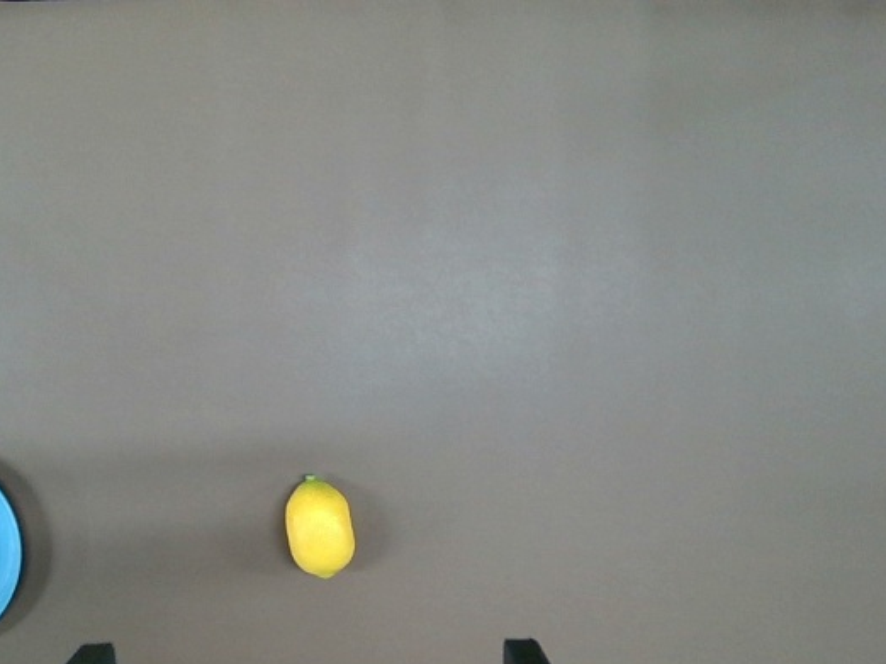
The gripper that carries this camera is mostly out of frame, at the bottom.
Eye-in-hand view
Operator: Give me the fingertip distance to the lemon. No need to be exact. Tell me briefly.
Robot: Around 41 centimetres, I'd say.
